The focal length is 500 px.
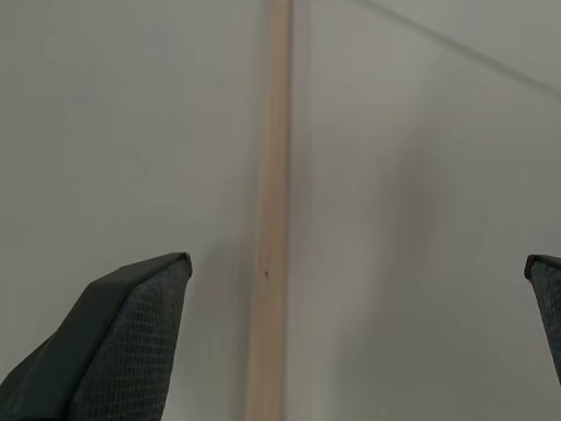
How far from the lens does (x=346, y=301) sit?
0.125 meters

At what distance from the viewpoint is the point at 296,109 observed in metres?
0.145

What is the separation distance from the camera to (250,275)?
4.89 inches

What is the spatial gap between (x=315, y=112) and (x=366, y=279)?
2.01 inches

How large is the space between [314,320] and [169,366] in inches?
1.72

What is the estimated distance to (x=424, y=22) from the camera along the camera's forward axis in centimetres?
16.5

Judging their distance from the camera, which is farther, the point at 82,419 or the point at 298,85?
the point at 298,85

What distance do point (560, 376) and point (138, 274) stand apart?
7.6cm

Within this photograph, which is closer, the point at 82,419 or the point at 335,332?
the point at 82,419

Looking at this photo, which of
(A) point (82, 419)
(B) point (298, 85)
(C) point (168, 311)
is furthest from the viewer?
(B) point (298, 85)

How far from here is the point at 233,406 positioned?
114mm

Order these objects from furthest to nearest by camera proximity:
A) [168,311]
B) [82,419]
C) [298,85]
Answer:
[298,85] > [168,311] > [82,419]

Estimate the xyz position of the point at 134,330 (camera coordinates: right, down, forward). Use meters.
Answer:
(-0.021, 0.018, 0.074)

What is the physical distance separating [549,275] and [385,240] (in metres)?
0.047

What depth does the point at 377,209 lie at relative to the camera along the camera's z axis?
13.5cm

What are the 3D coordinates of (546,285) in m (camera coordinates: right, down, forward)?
(0.052, 0.015, 0.093)

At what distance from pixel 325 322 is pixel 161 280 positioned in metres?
0.050

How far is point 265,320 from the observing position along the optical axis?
121 mm

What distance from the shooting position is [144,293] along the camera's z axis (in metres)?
0.079

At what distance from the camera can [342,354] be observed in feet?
0.396

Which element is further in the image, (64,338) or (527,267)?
(527,267)

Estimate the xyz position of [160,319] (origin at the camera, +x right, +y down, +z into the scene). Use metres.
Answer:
(-0.020, 0.019, 0.087)

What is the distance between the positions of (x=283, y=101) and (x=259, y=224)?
0.128 feet
